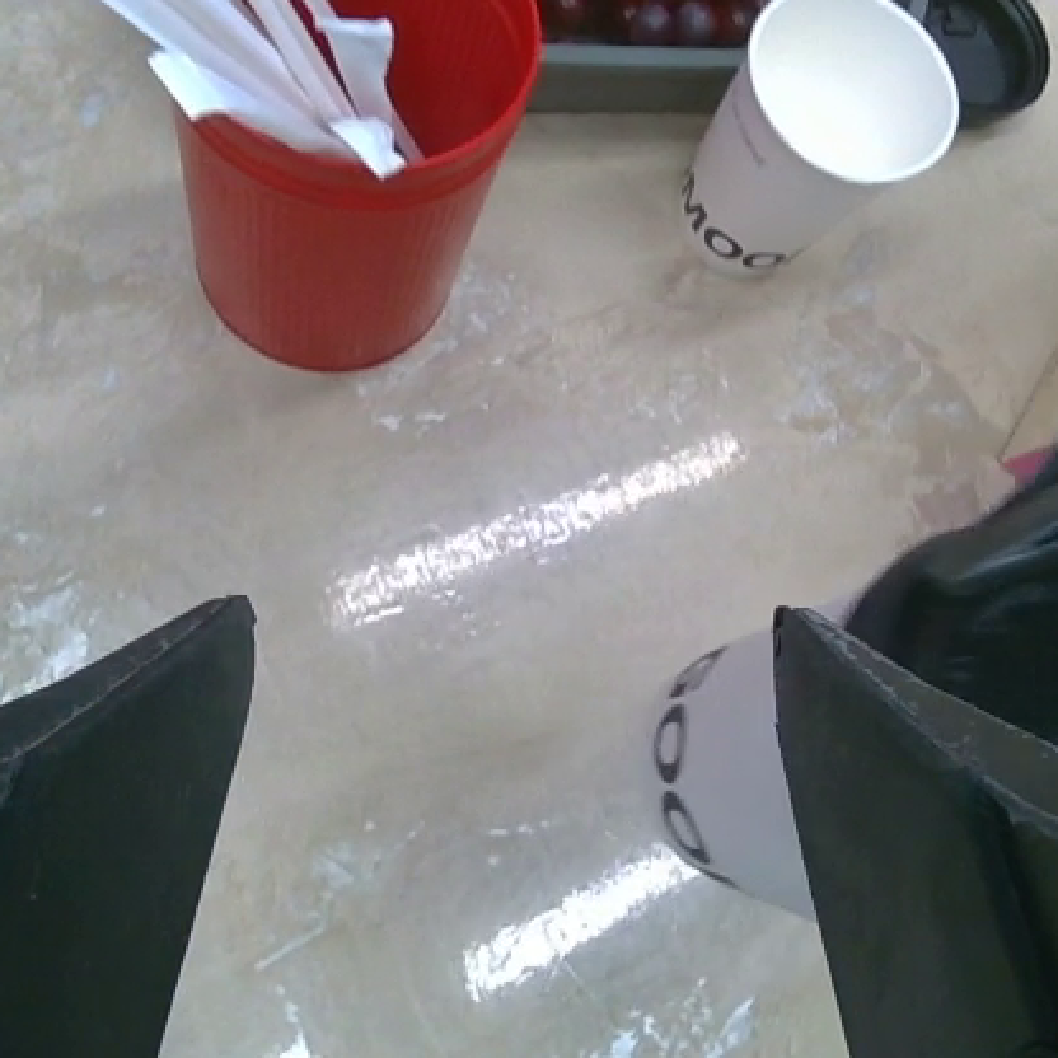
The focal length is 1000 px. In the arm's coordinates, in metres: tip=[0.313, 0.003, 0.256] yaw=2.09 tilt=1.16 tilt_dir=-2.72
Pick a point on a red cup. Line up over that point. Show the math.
Red cup: pixel (329, 263)
Where the gripper would land: (388, 715)
Offset right in the image ≈ -0.033 m
Offset up in the image ≈ 0.134 m
Image right, in the arm's axes = (cos(yaw), sin(yaw)) = (cos(2.09), sin(2.09)) = (-0.496, 0.868)
Image up, in the arm's axes = (-sin(yaw), cos(yaw)) = (-0.868, -0.496)
Move = offset right × image right + offset up × image up = -0.033 × (-0.496, 0.868) + 0.134 × (-0.868, -0.496) = (-0.100, -0.095) m
Target = tip + move = (0.313, 0.003) + (-0.100, -0.095) = (0.213, -0.092) m
Distance to move = √((-0.100)² + (-0.095)²) = 0.138 m
Lined up to begin with (within 0.02 m)? 0.138 ≥ 0.02, so no
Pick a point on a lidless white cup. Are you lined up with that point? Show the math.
Lidless white cup: pixel (838, 110)
Where the gripper would land: (388, 715)
Offset right in the image ≈ 0.155 m
Offset up in the image ≈ 0.227 m
Image right, in the arm's axes = (cos(yaw), sin(yaw)) = (cos(2.09), sin(2.09)) = (-0.496, 0.868)
Image up, in the arm's axes = (-sin(yaw), cos(yaw)) = (-0.868, -0.496)
Move = offset right × image right + offset up × image up = 0.155 × (-0.496, 0.868) + 0.227 × (-0.868, -0.496) = (-0.274, 0.022) m
Target = tip + move = (0.313, 0.003) + (-0.274, 0.022) = (0.039, 0.025) m
Distance to move = √((-0.274)² + 0.022²) = 0.275 m
Lined up (within 0.02 m)? 0.275 ≥ 0.02, so no
